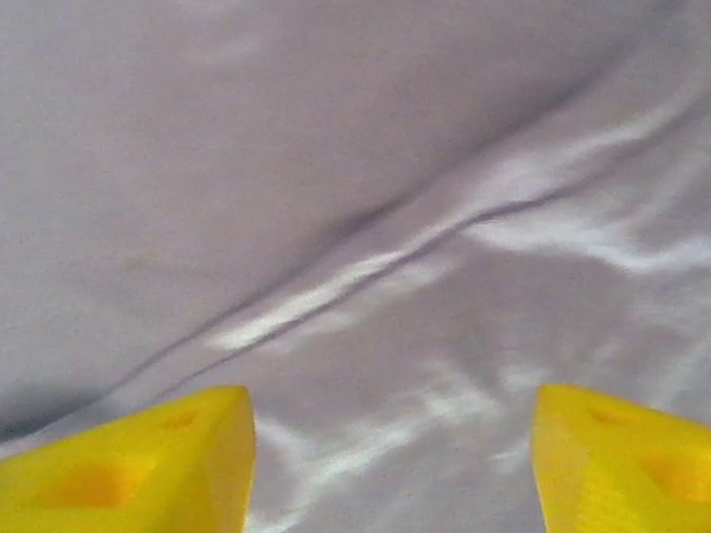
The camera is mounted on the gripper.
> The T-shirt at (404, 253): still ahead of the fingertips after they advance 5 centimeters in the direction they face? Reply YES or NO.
YES.
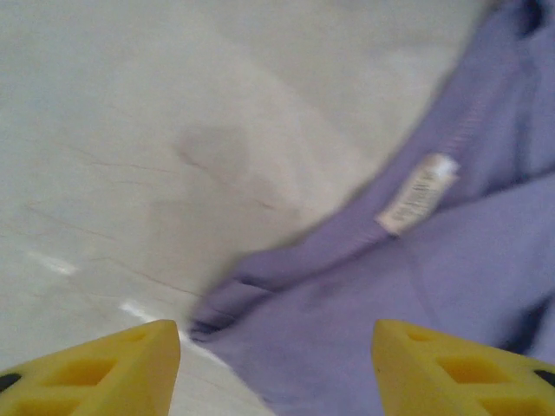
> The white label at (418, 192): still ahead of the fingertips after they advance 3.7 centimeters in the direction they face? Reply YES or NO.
YES.
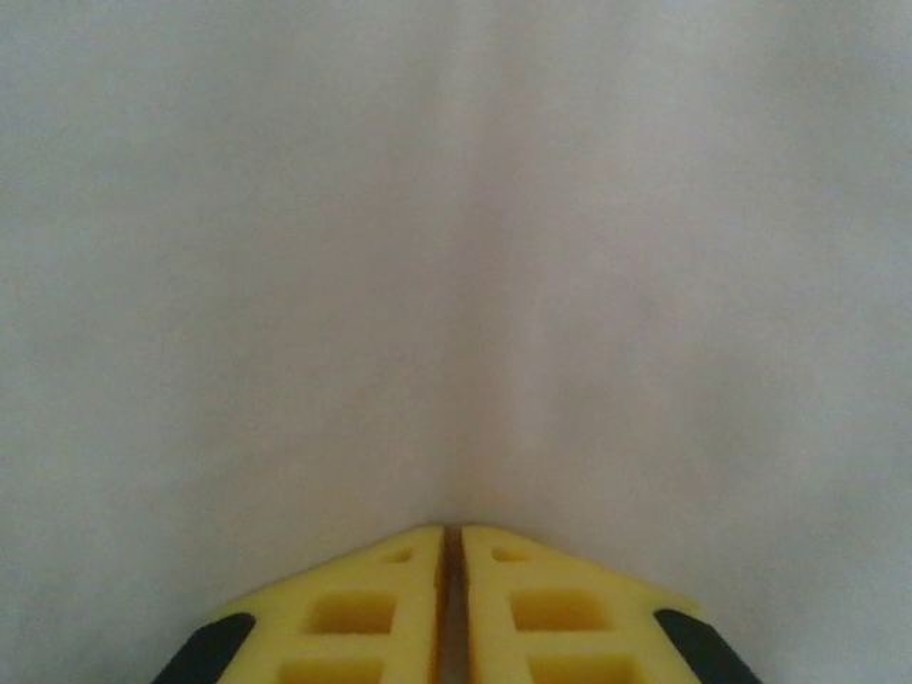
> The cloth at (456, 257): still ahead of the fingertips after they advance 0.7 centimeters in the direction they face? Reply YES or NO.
YES.
